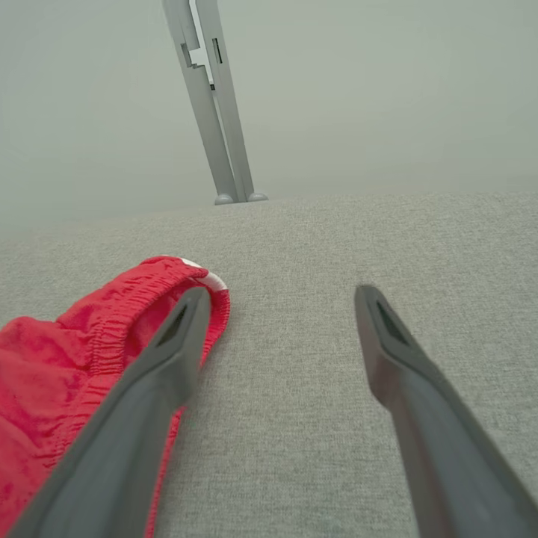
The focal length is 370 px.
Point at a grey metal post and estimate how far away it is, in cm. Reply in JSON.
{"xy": [211, 96], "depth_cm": 61.6}
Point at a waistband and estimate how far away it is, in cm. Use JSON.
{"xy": [118, 329], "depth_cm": 19.0}
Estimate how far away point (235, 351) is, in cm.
23.3
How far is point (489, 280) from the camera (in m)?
0.248
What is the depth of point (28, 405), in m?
0.164
